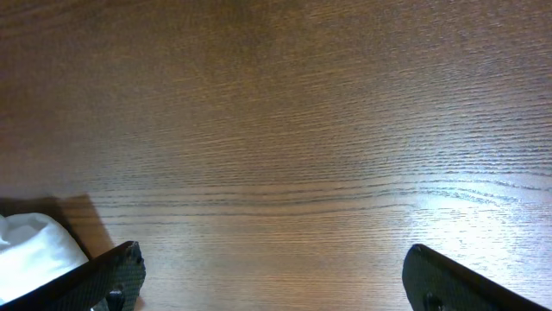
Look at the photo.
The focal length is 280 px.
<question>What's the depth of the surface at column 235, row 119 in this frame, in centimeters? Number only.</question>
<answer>20.2</answer>
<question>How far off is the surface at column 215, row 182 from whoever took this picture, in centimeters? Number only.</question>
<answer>22.7</answer>
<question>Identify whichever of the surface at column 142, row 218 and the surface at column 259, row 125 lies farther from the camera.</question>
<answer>surface at column 142, row 218</answer>
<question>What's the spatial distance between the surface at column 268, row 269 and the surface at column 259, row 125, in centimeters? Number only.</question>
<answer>13.5</answer>
